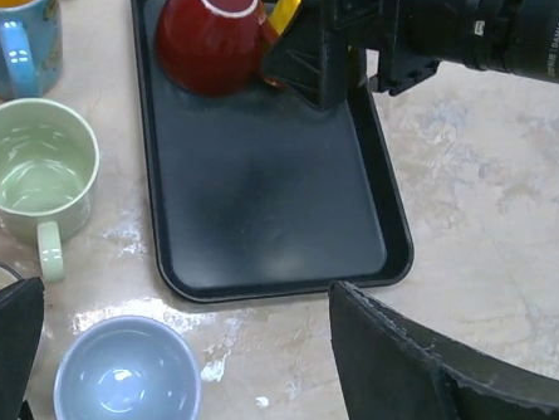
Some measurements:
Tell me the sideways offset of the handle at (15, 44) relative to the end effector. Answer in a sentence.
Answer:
With respect to the gripper tips, the lateral displacement of the handle at (15, 44) is 12.6 cm left.
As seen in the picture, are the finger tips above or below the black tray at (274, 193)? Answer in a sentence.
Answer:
In the picture, the finger tips are below the black tray at (274, 193).
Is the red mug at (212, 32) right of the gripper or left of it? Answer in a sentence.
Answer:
Compared with the jaws, the red mug at (212, 32) is off to the right.
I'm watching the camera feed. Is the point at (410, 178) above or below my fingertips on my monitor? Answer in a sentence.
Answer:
The point at (410, 178) appears above the fingertips in the picture.
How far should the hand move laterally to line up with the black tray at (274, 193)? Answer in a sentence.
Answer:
Laterally, the black tray lies away from the gripper tips by 6.9 cm right.
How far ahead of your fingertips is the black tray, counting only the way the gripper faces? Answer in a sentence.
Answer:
Ignoring sideways offset, the black tray is ahead of the fingertips along the gripper's axis by 24.2 cm.
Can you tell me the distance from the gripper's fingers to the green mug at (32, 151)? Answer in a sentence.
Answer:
The separation between the fingertips and the green mug at (32, 151) measures 28.6 cm.
